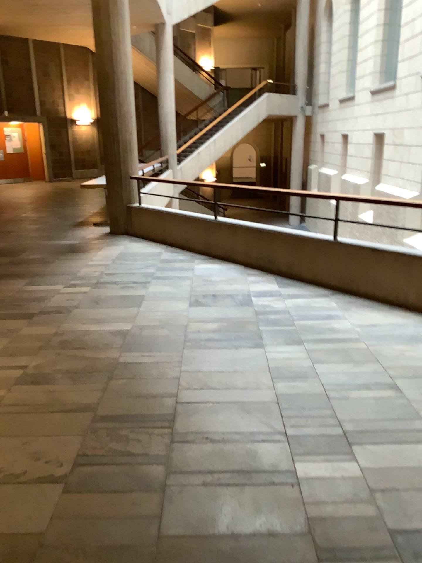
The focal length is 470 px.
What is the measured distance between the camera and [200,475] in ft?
7.09

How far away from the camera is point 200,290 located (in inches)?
187

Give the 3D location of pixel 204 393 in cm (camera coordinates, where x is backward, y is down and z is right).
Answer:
(-284, 69, -5)

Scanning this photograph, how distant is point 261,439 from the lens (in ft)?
7.89

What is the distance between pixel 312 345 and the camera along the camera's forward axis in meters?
3.49

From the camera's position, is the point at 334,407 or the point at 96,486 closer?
the point at 96,486

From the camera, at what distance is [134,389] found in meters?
2.90

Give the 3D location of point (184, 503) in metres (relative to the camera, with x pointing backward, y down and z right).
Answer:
(-1.99, 0.95, -0.12)

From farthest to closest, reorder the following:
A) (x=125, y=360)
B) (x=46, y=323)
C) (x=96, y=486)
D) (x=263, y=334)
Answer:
1. (x=46, y=323)
2. (x=263, y=334)
3. (x=125, y=360)
4. (x=96, y=486)

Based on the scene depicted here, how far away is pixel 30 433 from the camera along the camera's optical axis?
2.47 metres

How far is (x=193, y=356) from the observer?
3332 mm

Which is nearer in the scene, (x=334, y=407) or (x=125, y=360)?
(x=334, y=407)

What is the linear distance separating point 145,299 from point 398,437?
2.72 meters

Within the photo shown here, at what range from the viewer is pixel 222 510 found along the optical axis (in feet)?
6.40

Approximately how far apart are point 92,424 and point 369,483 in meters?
1.44

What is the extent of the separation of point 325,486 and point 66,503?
114 cm

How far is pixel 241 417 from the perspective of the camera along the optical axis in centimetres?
259

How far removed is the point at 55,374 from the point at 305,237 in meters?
2.88

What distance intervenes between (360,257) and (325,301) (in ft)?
1.78

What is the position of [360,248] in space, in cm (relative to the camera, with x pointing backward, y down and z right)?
(-444, -30, 141)

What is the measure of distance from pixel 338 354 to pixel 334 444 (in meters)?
1.06

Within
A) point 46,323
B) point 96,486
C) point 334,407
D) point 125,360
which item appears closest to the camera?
point 96,486

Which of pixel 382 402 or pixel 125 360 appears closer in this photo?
pixel 382 402
